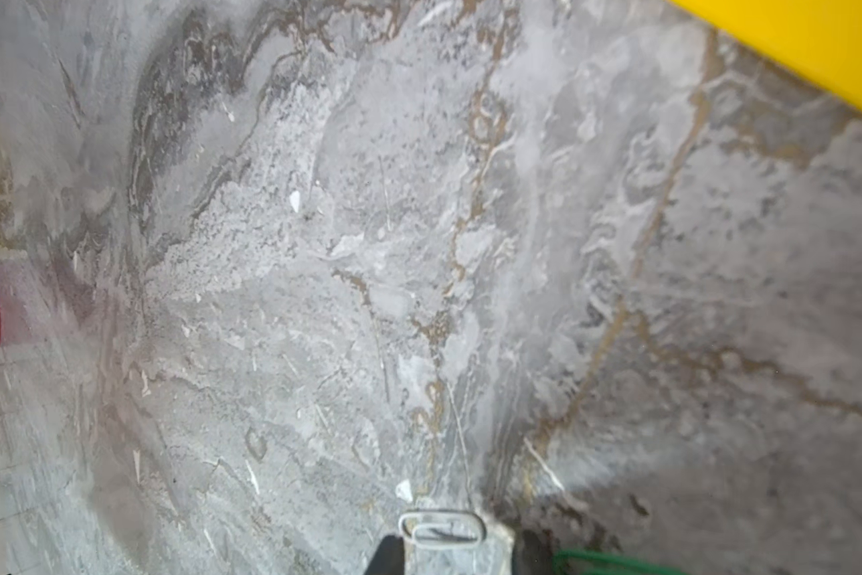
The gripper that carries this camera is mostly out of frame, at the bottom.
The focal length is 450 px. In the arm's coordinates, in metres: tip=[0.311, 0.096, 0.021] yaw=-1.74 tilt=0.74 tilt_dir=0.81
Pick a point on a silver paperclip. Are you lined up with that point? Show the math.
Silver paperclip: pixel (441, 527)
Spot straight below the gripper: (494, 535)
Error right in the image ≈ -0.016 m
Error up in the image ≈ -0.004 m
Image right, in the arm's axes = (cos(yaw), sin(yaw)) = (cos(-1.74), sin(-1.74)) = (-0.168, -0.986)
Image up, in the arm's axes = (-sin(yaw), cos(yaw)) = (0.986, -0.168)
Move = error right * image right + error up * image up = -0.016 * (-0.168, -0.986) + (-0.004) * (0.986, -0.168) = (-0.001, 0.016) m
New position = tip + move = (0.311, 0.096) + (-0.001, 0.016) = (0.310, 0.112) m
Length of the move = sqrt((-0.001)^2 + 0.016^2) = 0.016 m
Lined up (within 0.02 m)? 0.016 < 0.02, so yes
